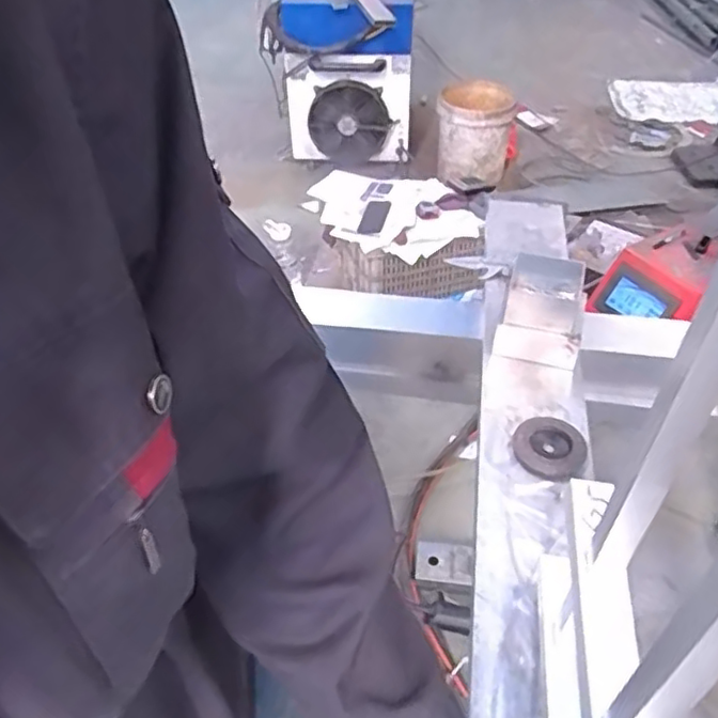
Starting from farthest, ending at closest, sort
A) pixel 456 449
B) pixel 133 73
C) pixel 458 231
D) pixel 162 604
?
pixel 458 231 > pixel 456 449 > pixel 162 604 > pixel 133 73

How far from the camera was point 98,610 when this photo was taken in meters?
0.251

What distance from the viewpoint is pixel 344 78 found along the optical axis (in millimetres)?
2357

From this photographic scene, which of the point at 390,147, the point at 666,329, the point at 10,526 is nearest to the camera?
the point at 10,526

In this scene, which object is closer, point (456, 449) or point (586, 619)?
point (586, 619)

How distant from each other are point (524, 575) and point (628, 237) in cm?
145.3

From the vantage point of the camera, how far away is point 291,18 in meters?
2.352

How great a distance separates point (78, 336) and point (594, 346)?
0.992m

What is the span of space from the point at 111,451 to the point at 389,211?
1802 millimetres

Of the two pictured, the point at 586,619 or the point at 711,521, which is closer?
the point at 586,619

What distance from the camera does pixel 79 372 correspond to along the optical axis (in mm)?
234

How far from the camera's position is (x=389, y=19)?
2.008 meters

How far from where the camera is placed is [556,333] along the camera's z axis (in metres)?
0.954

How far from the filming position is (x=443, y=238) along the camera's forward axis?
1877 millimetres

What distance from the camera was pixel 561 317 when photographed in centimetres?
97.4

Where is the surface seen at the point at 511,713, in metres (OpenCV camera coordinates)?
(0.150, 0.349, 0.664)

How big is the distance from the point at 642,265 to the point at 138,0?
158.6 cm

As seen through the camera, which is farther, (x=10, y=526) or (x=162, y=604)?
(x=162, y=604)

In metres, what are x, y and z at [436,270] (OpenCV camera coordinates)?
(0.215, -0.245, 1.870)

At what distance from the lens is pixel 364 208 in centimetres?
200.9

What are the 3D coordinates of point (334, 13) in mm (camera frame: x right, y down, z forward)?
(-79, -1135, 2213)

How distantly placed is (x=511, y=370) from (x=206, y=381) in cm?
70.9

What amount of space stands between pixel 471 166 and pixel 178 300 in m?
2.136
